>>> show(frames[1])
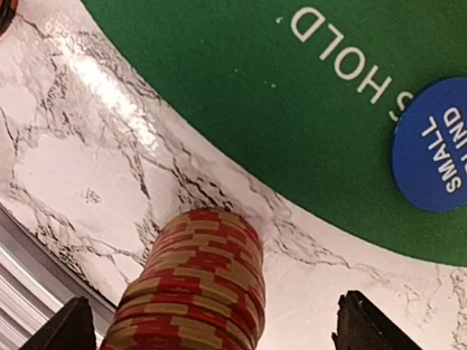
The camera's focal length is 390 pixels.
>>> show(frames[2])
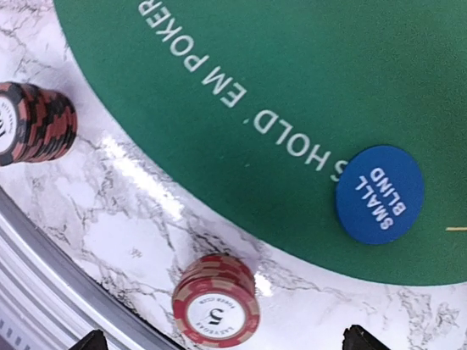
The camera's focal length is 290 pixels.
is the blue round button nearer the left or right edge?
right
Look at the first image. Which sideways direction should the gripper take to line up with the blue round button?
right
